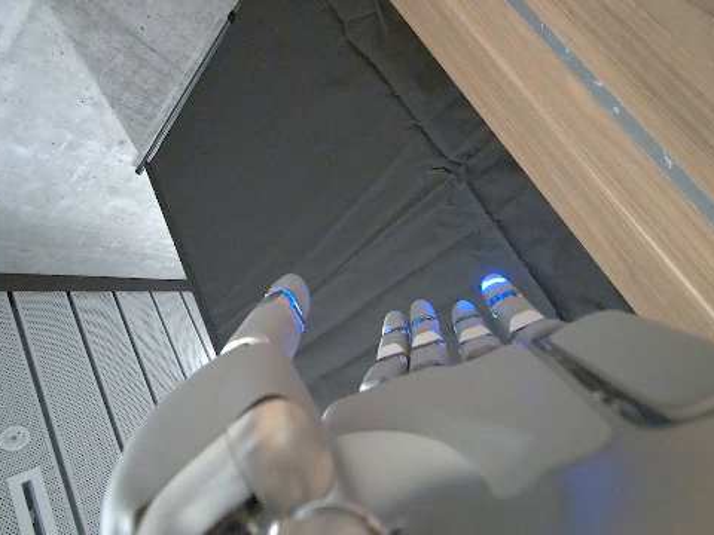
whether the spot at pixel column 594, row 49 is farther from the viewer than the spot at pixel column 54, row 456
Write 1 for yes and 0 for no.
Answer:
0
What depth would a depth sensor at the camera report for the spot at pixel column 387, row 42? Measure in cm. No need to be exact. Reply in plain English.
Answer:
Its depth is about 72 centimetres.
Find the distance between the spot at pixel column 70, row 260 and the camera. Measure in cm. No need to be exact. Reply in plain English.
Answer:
It's roughly 132 centimetres from the lens.
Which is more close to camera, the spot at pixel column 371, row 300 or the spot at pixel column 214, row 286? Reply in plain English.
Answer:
The spot at pixel column 371, row 300, it seems.
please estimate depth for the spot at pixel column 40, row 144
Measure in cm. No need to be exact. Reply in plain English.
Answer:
92 centimetres or so.
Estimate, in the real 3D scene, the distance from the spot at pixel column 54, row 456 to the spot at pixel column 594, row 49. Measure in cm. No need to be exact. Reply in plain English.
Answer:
The distance is about 160 centimetres.
